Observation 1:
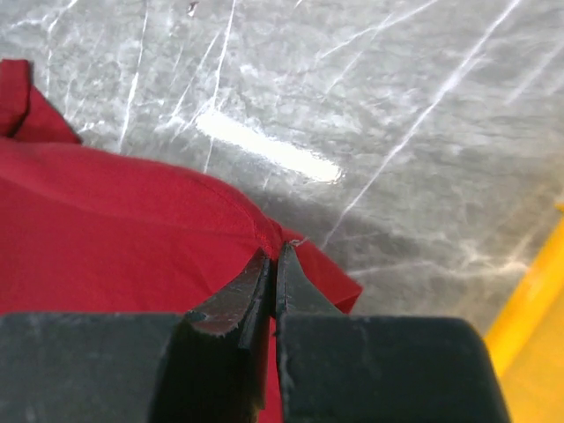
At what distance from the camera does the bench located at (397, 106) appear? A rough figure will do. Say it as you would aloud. eleven inches
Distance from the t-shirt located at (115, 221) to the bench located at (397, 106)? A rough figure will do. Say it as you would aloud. ten inches
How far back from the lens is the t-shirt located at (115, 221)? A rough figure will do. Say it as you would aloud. eleven inches
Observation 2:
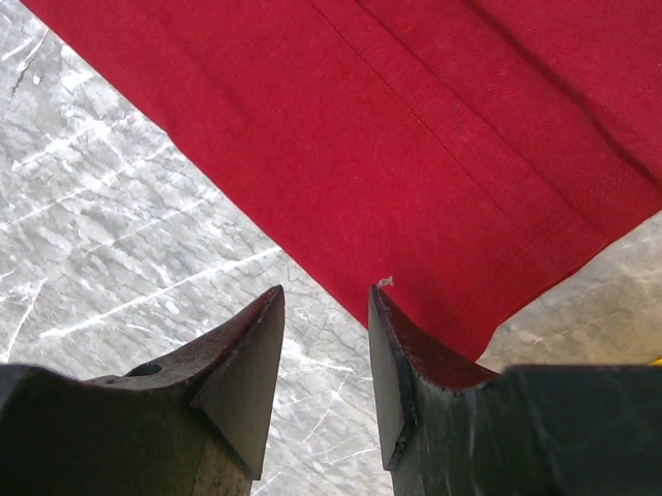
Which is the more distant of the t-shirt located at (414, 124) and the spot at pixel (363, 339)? the spot at pixel (363, 339)
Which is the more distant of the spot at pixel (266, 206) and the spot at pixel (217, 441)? the spot at pixel (266, 206)
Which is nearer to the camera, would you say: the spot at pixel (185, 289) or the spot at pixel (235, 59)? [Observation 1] the spot at pixel (185, 289)
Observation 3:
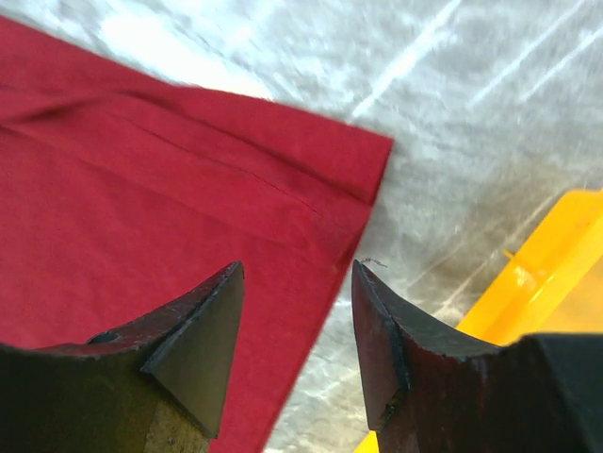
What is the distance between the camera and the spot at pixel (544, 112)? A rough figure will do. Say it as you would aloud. eight inches
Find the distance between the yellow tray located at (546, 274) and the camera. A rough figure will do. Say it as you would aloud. six inches
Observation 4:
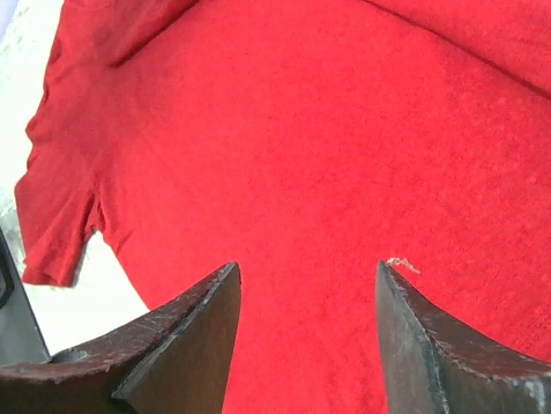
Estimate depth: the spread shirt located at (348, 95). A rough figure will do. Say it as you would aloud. thirteen inches
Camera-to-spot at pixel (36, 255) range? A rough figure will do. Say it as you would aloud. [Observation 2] eleven inches
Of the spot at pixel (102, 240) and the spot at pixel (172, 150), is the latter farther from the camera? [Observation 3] no
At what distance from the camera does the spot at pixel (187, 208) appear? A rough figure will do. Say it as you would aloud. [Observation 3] nine inches
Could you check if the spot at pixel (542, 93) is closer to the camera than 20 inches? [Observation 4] yes
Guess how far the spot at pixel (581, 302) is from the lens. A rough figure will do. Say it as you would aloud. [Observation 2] eight inches
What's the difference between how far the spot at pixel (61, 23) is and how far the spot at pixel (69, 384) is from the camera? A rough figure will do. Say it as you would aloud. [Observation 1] fourteen inches
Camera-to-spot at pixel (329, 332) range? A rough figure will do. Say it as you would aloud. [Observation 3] nine inches
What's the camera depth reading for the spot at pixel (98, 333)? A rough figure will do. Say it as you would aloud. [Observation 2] eleven inches
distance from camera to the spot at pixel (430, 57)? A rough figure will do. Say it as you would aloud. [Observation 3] eight inches
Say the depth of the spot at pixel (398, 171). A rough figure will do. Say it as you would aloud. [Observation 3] eight inches
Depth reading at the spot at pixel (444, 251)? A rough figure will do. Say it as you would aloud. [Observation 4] ten inches
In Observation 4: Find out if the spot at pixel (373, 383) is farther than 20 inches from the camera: no
